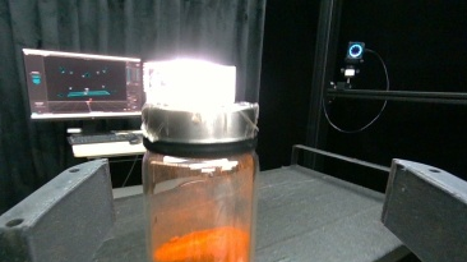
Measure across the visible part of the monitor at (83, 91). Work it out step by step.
Physical size ≈ 33.0 cm
Edges: (83, 54), (83, 118)
Size in pixels = 118 − 54 = 64 px
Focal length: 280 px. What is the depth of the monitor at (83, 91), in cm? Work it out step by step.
Distance = focal length × physical size / size in pixels = 280 × 33.0 / 64 = 144.4 cm
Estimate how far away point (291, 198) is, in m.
0.265
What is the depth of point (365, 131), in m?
1.230
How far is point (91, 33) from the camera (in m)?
1.619
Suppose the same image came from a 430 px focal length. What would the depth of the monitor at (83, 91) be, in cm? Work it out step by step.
Distance = focal length × physical size / size in pixels = 430 × 33.0 / 64 = 221.7 cm
